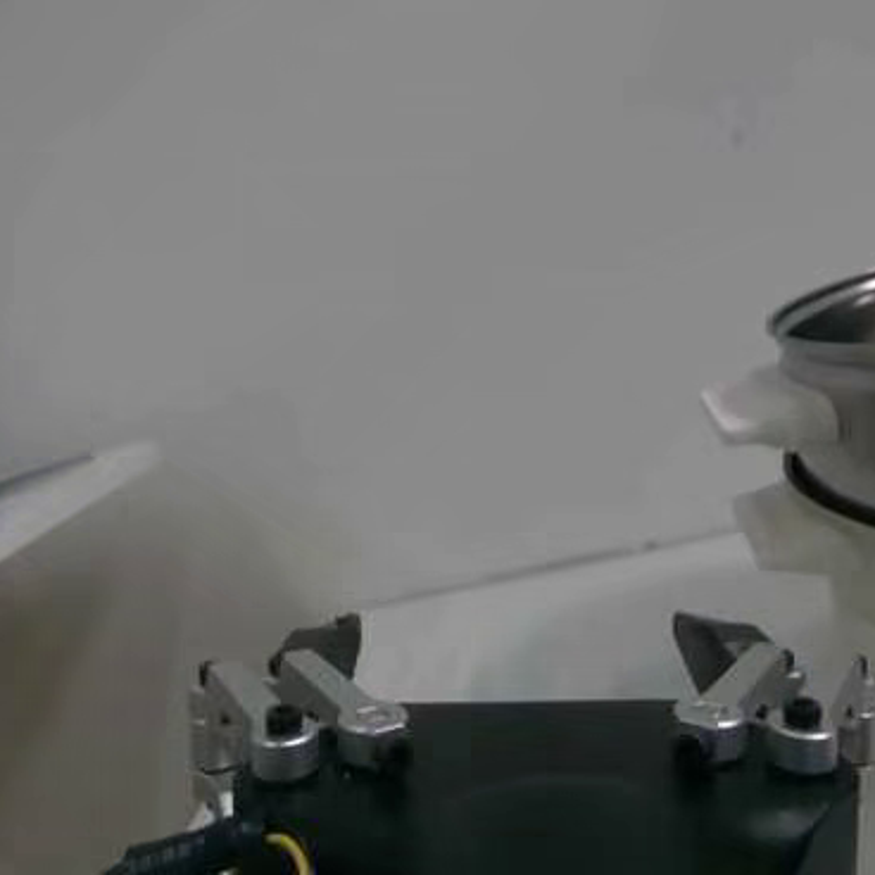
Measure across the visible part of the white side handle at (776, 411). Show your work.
Physical size ≈ 4.4 cm
Edge pixels: (718, 431), (824, 396)
Size in the image = sqrt((824 - 718)^2 + (431 - 396)^2) = 112 px
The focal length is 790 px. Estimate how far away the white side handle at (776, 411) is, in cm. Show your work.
Distance = focal length * physical size / size in the image = 790 * 4.4 / 112 = 31.0 cm
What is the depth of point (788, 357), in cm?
34.4
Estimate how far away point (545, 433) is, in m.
0.70
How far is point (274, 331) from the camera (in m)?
0.70
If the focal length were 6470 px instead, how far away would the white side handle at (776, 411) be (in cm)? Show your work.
Distance = focal length * physical size / size in the image = 6470 * 4.4 / 112 = 254.2 cm
